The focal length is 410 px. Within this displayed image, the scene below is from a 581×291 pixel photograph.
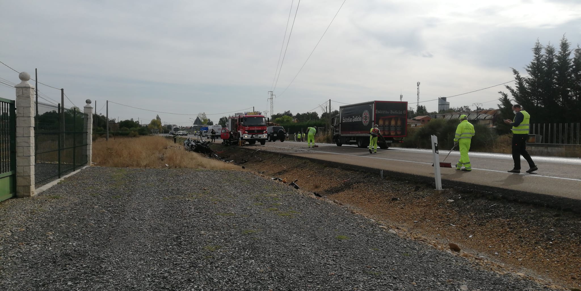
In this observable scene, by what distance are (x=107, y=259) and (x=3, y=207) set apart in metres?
4.15

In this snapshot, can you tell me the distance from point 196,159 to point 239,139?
1561 centimetres

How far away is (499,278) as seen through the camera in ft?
14.7

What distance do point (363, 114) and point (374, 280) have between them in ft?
77.7

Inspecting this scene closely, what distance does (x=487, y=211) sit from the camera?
7797mm

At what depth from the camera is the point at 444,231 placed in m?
7.73

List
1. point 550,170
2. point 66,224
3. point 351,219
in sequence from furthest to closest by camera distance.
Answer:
1. point 550,170
2. point 351,219
3. point 66,224

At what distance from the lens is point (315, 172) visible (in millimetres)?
16578

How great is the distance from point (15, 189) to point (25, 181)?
25cm

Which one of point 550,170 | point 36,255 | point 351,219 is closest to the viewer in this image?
point 36,255

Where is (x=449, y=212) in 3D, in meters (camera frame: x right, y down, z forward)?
(3.26, 1.37, 8.45)

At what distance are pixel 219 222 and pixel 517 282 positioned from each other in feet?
13.9

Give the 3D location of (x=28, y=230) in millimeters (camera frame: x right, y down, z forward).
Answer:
(-3750, 1213, 5891)

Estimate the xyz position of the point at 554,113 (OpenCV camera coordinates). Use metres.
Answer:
(21.51, -2.62, 33.47)

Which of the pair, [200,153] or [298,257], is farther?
[200,153]

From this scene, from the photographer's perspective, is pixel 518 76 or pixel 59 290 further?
pixel 518 76

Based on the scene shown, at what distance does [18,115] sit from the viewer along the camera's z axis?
841 centimetres

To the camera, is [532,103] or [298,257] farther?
[532,103]

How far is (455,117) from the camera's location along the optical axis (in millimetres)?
53375

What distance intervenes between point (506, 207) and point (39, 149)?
1027 cm

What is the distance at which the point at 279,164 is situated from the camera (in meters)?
21.0

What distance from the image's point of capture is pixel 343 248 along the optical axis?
5387mm

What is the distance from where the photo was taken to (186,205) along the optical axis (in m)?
8.11
